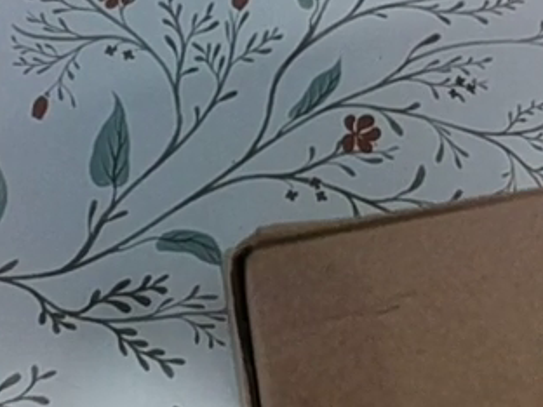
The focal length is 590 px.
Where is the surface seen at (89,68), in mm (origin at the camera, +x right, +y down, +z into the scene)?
(-65, -47, 199)

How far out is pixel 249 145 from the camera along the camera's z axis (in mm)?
207

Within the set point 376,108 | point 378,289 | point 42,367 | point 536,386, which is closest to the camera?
point 536,386

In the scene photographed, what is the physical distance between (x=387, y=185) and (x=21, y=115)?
0.438 feet

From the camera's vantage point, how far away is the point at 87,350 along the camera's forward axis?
0.635 feet

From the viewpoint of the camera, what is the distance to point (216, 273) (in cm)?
20.2

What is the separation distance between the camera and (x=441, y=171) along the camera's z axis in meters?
0.218

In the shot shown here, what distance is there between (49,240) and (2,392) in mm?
57

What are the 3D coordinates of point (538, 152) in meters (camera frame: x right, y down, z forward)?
(0.109, -0.020, 0.225)

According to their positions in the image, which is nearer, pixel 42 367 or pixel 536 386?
pixel 536 386

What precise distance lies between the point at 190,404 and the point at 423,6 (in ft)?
0.572

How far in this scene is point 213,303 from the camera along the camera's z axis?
0.201 metres

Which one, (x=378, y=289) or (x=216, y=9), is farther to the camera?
(x=216, y=9)

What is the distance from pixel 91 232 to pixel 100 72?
56 millimetres

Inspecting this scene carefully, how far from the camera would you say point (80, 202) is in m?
0.196

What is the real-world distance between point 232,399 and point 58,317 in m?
0.066

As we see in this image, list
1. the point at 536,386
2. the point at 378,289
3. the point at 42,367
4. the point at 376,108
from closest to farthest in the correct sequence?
the point at 536,386
the point at 378,289
the point at 42,367
the point at 376,108

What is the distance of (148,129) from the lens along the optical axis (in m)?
0.201

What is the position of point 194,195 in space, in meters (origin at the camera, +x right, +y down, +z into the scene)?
(-0.027, -0.003, 0.203)

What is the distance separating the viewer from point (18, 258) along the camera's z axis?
192 millimetres

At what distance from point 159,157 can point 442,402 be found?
14.7 centimetres

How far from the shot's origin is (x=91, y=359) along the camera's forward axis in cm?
19.4

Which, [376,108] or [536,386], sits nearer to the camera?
[536,386]
